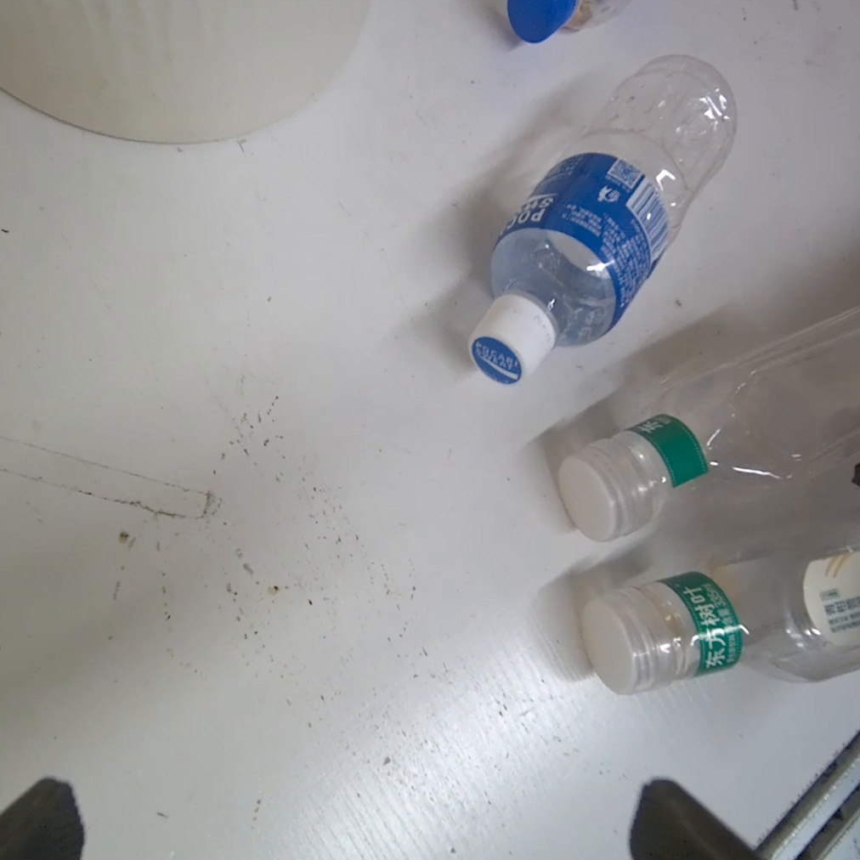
[request] Quick one: is the blue cap at (x=544, y=17) leftward of the tool tip? Return a boolean.
[reply] False
[request] To aim at the blue label at (x=595, y=201), where should the TCP go, across and up or down? Roughly is fine. Say it as you would aloud.
[reply] Right by four inches and up by three inches.
[request] Measured only along the gripper's pointing direction, how far away from the fingertips is the blue cap at (x=544, y=17)? Roughly is fine. Say it as you would aloud.
[reply] Eleven inches.
[request] Does the TCP fall short of the blue label at (x=595, y=201) after 4.1 inches along its heading? Return a boolean.
[reply] True
